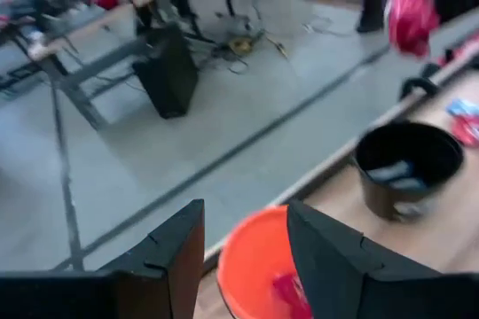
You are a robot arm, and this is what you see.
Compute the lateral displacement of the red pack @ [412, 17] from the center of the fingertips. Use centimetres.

15.6 centimetres to the right

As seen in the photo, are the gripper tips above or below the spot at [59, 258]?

above

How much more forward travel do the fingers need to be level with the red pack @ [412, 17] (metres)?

0.181 metres

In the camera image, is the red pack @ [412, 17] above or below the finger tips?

above

